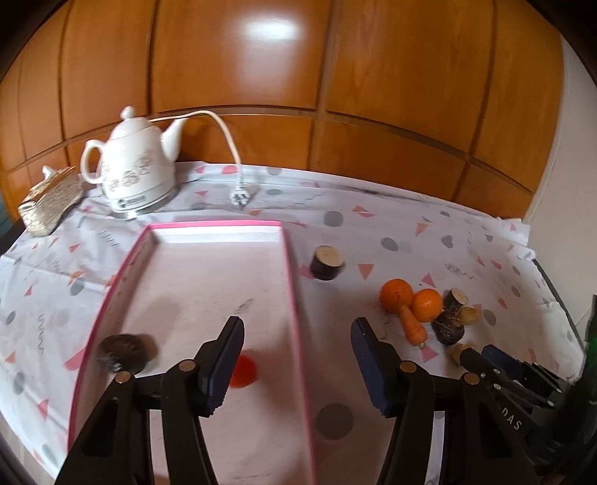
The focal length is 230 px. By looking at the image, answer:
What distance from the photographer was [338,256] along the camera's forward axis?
270 mm

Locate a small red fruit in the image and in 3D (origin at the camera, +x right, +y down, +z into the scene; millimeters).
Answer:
(244, 371), at (-39, 85, 156)

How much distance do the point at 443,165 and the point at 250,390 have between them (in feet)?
1.915

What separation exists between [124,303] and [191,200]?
9.28 inches

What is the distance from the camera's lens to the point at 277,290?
242 mm

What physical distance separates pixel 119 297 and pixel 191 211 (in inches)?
6.93

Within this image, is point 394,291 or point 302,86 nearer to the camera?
point 394,291

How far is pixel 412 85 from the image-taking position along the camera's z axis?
32.3cm

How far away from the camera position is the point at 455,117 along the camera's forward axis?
0.349 meters

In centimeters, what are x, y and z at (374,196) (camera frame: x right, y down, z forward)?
(17.3, -14.0, 47.0)

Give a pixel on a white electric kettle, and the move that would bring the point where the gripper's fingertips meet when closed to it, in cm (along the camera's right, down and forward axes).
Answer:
[136, 168], offset (-26.2, -18.5, 15.6)

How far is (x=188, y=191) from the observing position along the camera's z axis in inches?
15.84

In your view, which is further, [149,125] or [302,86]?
[302,86]

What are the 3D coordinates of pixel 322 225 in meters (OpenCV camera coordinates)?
(0.041, -0.054, 0.351)

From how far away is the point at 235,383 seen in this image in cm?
15.4

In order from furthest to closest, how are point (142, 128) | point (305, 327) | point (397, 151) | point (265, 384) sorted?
point (397, 151) → point (142, 128) → point (305, 327) → point (265, 384)

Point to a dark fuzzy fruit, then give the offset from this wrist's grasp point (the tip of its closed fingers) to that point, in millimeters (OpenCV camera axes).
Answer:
[124,353], offset (-138, 41, 5)

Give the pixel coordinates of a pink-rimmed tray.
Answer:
(287, 285)

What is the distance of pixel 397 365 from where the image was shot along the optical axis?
75 mm

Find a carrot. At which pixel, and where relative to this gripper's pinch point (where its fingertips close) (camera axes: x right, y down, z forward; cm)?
[412, 323], offset (12.2, 3.2, 8.0)

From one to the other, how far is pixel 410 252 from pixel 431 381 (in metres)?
0.314

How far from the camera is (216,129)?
1.334 ft
